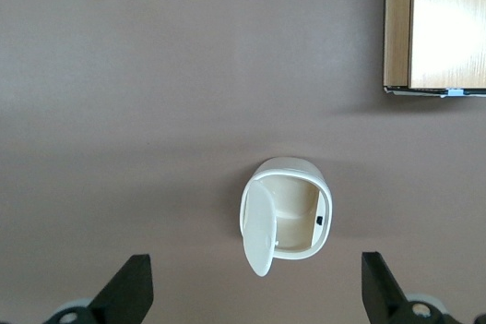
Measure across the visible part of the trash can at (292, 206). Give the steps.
Actual size ≈ 14.3 cm
Edge pixels: (240, 229), (329, 191)
Size in the image = √((329 − 240)² + (229 − 191)²) = 97 px
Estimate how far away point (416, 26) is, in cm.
45.6
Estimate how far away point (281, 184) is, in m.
0.637
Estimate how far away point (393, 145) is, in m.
0.631
